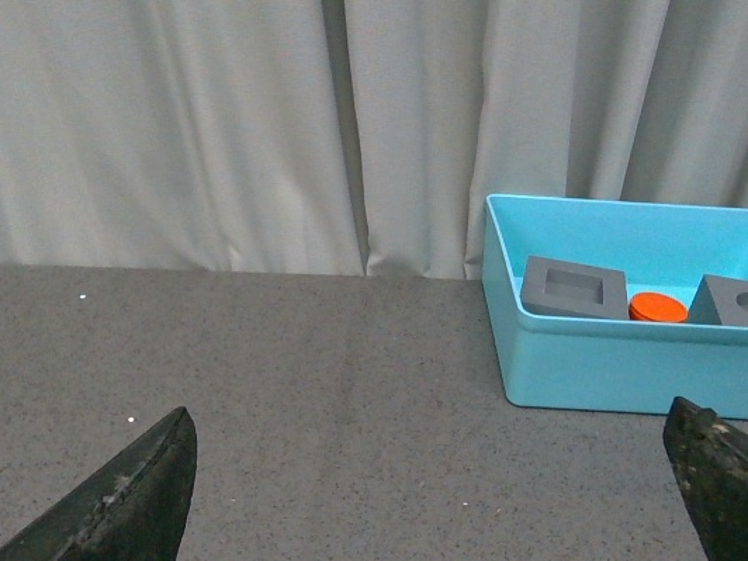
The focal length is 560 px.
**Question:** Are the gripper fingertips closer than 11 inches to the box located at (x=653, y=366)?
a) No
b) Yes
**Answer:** a

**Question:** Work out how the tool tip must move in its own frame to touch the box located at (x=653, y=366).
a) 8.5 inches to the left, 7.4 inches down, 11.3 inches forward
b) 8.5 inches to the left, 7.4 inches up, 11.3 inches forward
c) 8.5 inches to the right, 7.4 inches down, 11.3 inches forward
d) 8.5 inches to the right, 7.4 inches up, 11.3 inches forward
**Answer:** c

